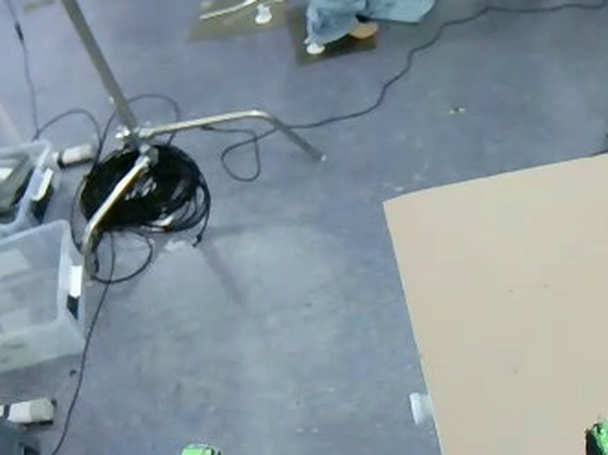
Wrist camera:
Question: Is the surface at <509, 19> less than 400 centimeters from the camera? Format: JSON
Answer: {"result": true}

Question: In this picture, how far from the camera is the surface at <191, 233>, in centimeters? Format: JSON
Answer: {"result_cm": 191.3}

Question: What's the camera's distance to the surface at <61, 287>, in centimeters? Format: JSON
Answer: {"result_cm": 171.5}

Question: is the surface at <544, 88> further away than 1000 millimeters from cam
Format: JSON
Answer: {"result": true}

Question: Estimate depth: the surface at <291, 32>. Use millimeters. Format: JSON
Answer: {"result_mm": 2429}

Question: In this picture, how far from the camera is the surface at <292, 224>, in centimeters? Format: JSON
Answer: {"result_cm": 185.0}

